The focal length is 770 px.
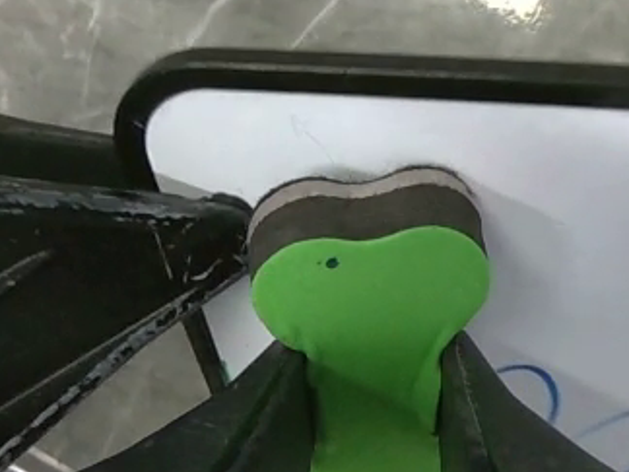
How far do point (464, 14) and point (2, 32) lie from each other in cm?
17.6

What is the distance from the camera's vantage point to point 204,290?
0.480 feet

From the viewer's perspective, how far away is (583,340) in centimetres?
15.3

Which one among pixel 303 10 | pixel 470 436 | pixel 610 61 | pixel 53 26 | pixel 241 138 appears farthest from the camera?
pixel 53 26

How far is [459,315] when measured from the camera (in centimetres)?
11.8

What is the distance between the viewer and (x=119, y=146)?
0.470 feet

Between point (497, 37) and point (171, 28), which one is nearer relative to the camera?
point (497, 37)

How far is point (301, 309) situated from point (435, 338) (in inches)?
0.87

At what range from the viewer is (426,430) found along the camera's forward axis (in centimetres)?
13.8

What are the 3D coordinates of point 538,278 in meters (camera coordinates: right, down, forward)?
(0.043, 0.008, 0.143)

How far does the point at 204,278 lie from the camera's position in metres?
0.14

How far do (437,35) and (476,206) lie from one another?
142 mm

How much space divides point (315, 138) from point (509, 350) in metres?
0.06

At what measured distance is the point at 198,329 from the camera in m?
0.18

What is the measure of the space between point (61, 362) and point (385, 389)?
0.06 meters

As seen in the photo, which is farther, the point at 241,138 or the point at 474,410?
the point at 241,138

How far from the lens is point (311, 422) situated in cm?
13.4

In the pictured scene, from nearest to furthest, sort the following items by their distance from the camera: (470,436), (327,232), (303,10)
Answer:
(470,436)
(327,232)
(303,10)

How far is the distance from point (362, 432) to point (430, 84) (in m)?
0.06

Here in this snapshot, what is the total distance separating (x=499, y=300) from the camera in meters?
0.15

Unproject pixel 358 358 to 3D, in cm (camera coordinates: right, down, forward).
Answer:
(0.7, 2.0, 12.3)

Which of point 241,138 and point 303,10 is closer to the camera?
point 241,138

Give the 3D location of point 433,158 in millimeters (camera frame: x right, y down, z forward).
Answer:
(20, -13, 128)
